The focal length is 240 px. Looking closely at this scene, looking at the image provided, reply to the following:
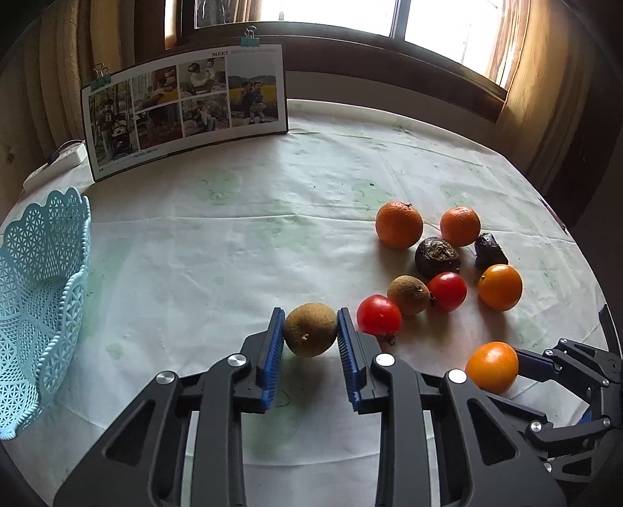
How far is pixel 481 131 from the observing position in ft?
2.097

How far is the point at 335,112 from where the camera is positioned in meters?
0.367

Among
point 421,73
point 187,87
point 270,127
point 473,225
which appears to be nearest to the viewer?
point 473,225

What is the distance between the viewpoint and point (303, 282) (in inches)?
6.14

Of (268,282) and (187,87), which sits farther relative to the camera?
(187,87)

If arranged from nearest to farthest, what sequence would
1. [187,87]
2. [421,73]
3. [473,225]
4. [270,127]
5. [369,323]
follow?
[369,323] < [473,225] < [187,87] < [270,127] < [421,73]

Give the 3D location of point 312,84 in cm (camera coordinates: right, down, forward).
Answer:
(1.0, -48.2, 55.3)

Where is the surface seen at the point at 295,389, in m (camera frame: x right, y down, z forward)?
(-0.007, 0.070, 0.111)

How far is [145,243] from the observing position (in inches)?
6.41

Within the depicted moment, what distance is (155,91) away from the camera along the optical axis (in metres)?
0.203

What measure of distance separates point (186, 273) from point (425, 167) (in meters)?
0.316

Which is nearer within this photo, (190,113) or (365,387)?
(365,387)

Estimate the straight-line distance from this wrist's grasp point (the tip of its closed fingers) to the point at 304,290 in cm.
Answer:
2.5

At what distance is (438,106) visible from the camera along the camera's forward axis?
0.593 m

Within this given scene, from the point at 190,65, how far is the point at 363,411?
366 mm

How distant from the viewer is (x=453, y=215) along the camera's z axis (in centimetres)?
18.1

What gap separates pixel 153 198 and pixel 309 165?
172 millimetres

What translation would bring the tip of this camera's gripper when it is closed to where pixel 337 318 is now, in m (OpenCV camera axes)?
(0.014, -0.004, -0.016)

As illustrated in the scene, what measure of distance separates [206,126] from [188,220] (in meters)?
0.163

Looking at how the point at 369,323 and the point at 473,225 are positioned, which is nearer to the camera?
the point at 369,323

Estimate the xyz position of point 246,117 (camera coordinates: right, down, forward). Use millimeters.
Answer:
(-85, -186, 279)

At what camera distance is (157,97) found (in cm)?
20.9

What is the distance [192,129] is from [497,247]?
363 millimetres

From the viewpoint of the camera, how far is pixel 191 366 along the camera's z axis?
11.2cm

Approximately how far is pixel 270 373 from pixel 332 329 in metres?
0.041

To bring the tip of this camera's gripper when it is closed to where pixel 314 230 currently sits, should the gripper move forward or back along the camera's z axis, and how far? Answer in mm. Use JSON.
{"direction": "forward", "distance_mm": 58}

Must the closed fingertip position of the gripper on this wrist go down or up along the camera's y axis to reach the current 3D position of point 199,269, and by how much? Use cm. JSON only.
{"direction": "up", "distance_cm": 2.5}
